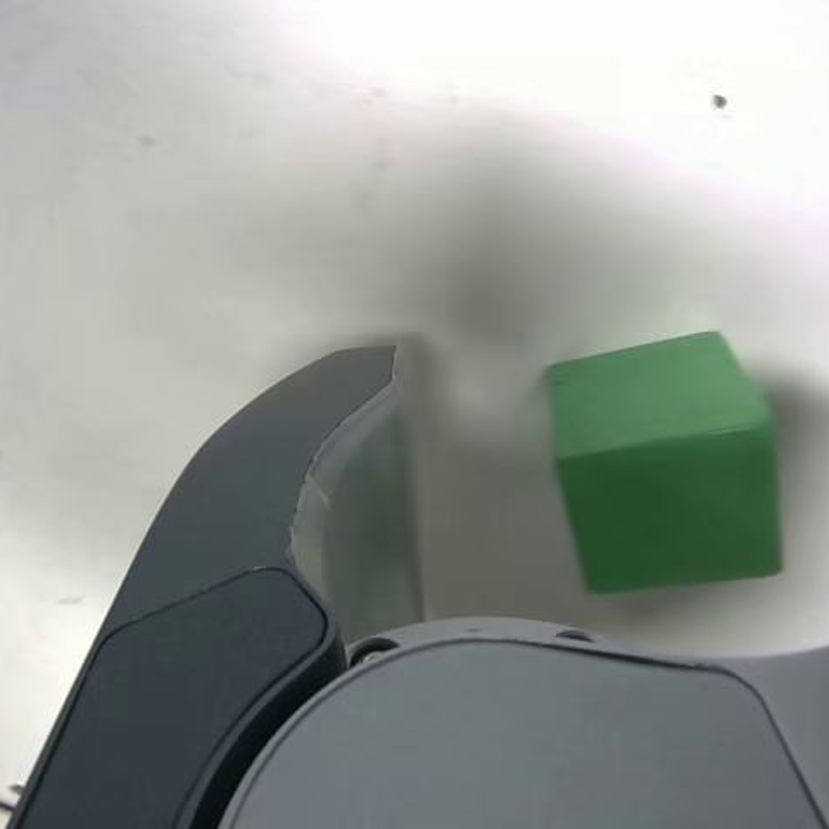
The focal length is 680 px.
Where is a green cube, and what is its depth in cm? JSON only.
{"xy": [664, 460], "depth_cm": 12.7}
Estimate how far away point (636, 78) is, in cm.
13.0
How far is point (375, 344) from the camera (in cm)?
16.9
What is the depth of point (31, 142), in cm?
15.5
